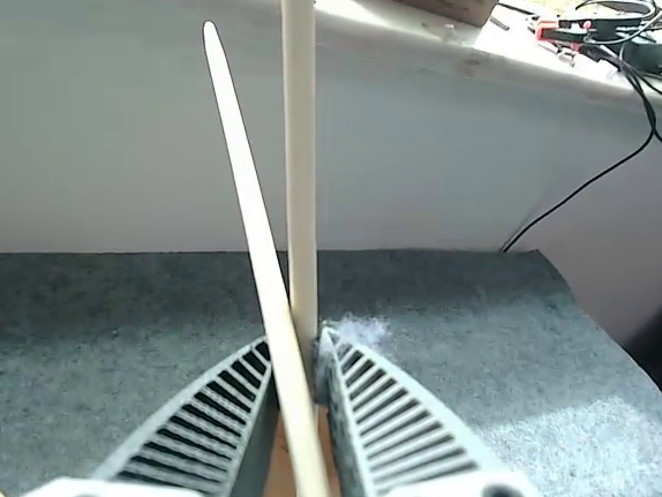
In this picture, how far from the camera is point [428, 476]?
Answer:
81 mm.
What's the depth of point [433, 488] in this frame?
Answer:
76 mm.
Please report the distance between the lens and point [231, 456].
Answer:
89 mm.
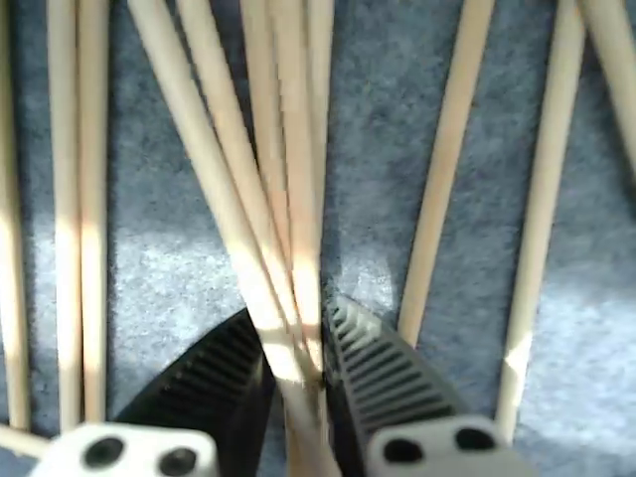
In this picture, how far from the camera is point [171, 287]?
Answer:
132 mm.
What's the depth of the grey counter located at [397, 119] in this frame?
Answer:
111 mm.
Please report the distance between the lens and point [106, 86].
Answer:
113 mm.
